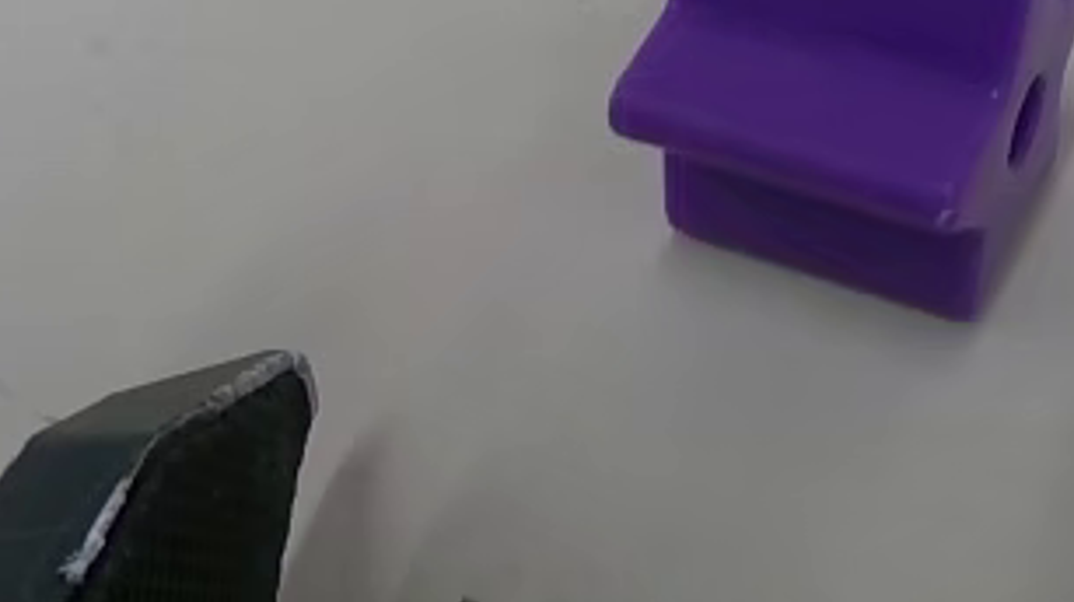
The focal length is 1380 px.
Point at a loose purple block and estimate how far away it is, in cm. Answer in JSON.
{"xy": [862, 92], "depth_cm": 10.2}
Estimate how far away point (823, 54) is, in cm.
10.5
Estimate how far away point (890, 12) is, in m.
0.10
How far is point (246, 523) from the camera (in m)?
0.09
